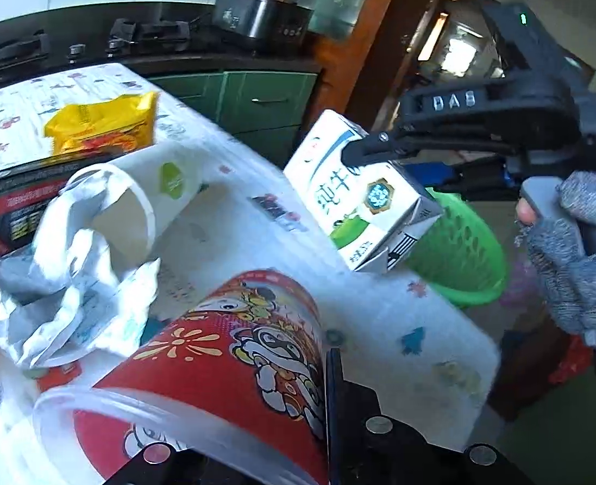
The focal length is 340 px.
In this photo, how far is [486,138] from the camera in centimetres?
13.8

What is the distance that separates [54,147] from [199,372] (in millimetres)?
238

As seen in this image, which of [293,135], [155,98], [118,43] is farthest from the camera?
[293,135]

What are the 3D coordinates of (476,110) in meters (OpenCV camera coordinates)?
(0.075, -0.059, 0.121)

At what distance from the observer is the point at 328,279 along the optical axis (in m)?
0.239

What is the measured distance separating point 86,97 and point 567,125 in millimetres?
534

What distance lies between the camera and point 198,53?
0.785 meters

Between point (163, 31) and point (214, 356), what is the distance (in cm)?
106.0

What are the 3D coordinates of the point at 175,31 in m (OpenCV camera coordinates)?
(-0.383, -0.653, 0.832)

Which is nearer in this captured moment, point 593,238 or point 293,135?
point 593,238

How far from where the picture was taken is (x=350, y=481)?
62mm

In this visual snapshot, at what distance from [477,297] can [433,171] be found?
0.167m

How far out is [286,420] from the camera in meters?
0.076

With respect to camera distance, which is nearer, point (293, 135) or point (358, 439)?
point (358, 439)

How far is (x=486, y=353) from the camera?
8.82 inches

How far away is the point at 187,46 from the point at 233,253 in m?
0.891

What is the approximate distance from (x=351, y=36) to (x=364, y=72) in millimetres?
142

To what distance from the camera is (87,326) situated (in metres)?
0.120

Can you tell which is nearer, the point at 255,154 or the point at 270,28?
the point at 255,154

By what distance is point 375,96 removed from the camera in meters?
1.208

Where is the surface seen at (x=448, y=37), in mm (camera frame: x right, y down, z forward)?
(2323, -3376, 4281)

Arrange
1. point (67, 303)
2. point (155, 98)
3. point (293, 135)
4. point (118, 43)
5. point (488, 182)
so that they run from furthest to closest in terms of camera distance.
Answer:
1. point (293, 135)
2. point (118, 43)
3. point (155, 98)
4. point (488, 182)
5. point (67, 303)

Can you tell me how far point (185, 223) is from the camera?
24.3 centimetres
